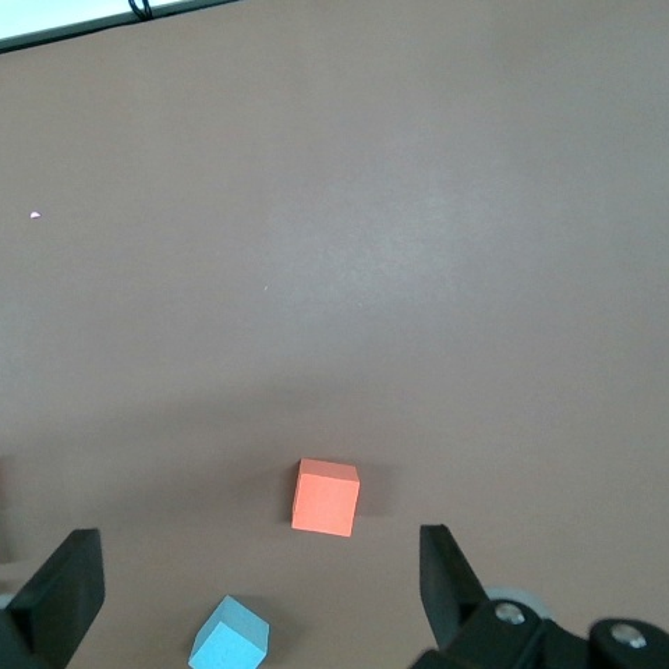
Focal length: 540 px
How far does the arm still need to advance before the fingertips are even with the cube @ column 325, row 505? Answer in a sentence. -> Along where the gripper points, the separation between its tips and the cube @ column 325, row 505 is 37.5 cm.
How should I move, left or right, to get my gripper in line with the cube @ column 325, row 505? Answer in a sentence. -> Measured against the claw, the cube @ column 325, row 505 lies right.
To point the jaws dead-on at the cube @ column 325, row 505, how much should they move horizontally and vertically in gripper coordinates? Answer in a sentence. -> The in-plane displacement from the gripper axis to the cube @ column 325, row 505 amounts to 4.2 cm to the right and 15.8 cm down.
